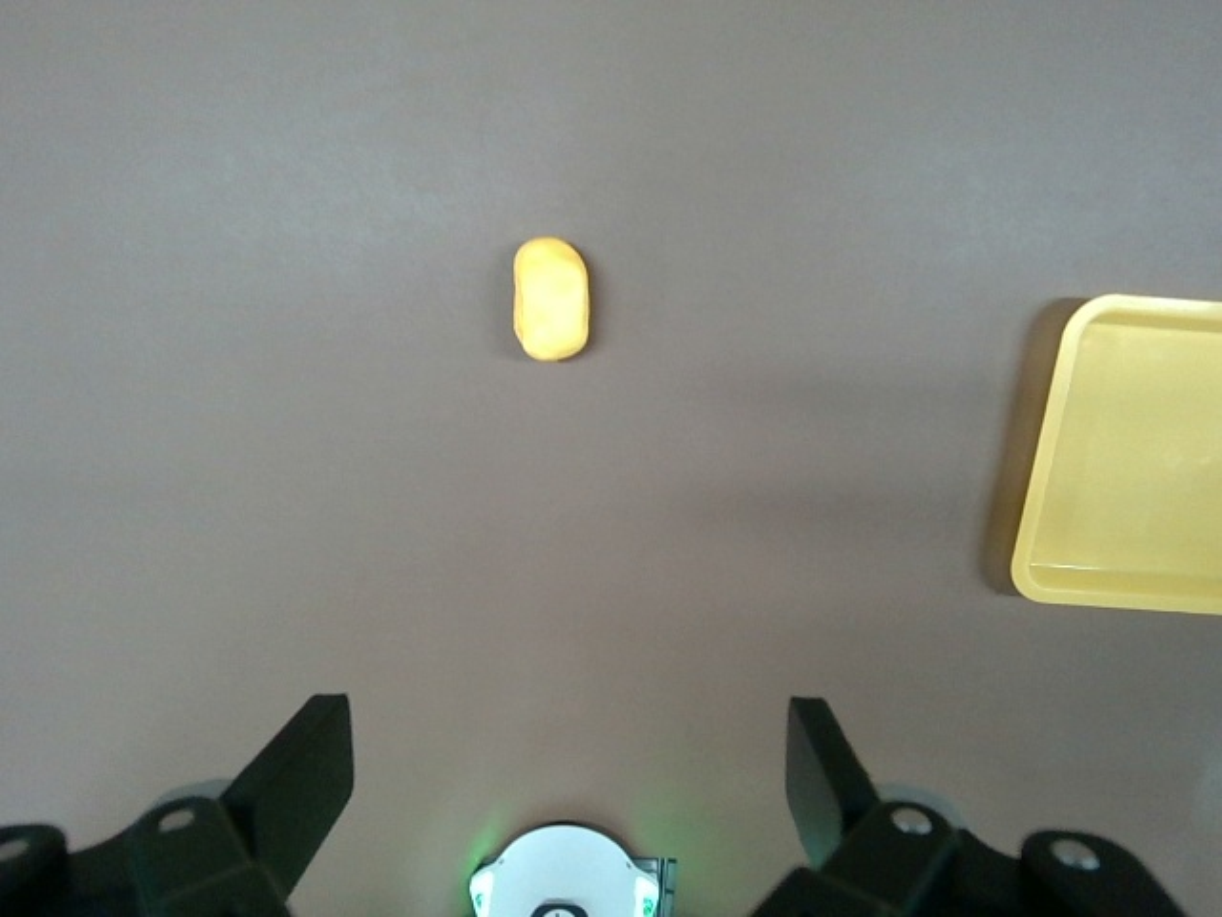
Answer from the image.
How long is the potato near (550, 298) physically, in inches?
Approx. 3.7 inches.
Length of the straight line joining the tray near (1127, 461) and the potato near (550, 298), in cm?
Approx. 50.6 centimetres.
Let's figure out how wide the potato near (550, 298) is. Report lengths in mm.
Approx. 59 millimetres.
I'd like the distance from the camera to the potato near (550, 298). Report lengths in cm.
Approx. 55.2 centimetres.
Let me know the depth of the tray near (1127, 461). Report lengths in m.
Approx. 0.627 metres.
